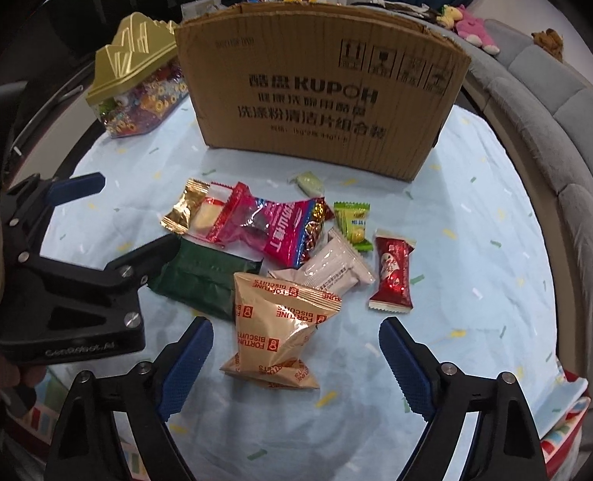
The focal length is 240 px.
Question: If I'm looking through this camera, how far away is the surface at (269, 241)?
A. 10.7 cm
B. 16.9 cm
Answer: B

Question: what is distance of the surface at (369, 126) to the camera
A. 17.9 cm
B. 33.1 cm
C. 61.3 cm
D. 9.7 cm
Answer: A

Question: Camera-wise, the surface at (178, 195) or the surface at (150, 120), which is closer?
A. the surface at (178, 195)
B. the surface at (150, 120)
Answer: A

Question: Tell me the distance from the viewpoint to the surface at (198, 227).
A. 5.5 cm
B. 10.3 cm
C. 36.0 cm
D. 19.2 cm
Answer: D

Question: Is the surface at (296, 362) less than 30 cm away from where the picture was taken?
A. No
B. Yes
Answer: B

